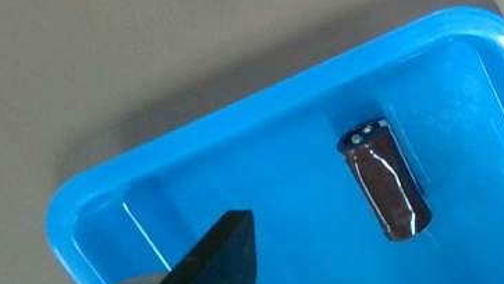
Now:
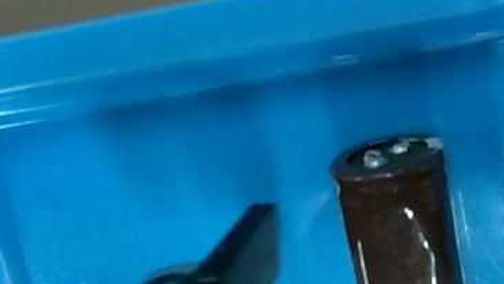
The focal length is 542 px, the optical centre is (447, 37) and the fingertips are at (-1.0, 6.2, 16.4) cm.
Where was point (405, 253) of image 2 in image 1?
[382, 176]
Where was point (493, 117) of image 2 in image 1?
[410, 98]
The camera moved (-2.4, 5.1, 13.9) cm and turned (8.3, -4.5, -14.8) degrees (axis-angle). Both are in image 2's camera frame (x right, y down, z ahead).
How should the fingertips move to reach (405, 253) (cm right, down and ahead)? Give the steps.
Match in image 1: (382, 176)
Lens distortion: small
Corrected for the turn = (382, 176) rotated by (-8.3, 4.5, 14.8) degrees = (378, 244)
Disparity in x = 378 − 405 = -27 px
Pixels from centre = 378 − 447 = -69 px
Depth = (focal length × move right − pixels from centre × move ahead) / disparity = (542 × (-2.4) − (-69) × 13.9) / (-27) = (-1300.8 − (-959.1)) / (-27) = -341.7 / (-27) = 12.7 cm
Right of the camera = (x − centre x) × depth / focal length = (405 − 447) × 12.7 / 542 = -1.0 cm
Down from the camera = (y − centre y) × depth / focal length = (253 − 37) × 12.7 / 542 = 5.1 cm
Offset = (right, down, depth) − fingertips = (-1.0, 5.1, 12.7) − (-1.0, 6.2, 16.4) = (0.0, -1.1, -3.7) cm
Would closing now pinch that exact spot? maybe
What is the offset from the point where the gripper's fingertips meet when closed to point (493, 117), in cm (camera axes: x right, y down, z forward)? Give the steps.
Match in image 1: (410, 98)
Lens distortion: small
Corrected for the turn = (410, 98) rotated by (-8.3, 4.5, 14.8) degrees = (427, 172)
Disparity in x = 427 − 493 = -66 px
Pixels from centre = 427 − 447 = -20 px
Depth = (focal length × move right − pixels from centre × move ahead) / disparity = (542 × (-2.4) − (-20) × 13.9) / (-66) = (-1300.8 − (-278)) / (-66) = -1022.8 / (-66) = 15.5 cm
Right of the camera = (x − centre x) × depth / focal length = (493 − 447) × 15.5 / 542 = 1.3 cm
Down from the camera = (y − centre y) × depth / focal length = (117 − 37) × 15.5 / 542 = 2.3 cm
Offset = (right, down, depth) − fingertips = (1.3, 2.3, 15.5) − (-1.0, 6.2, 16.4) = (2.3, -3.9, -0.9) cm
Would closing now pinch that exact spot? no
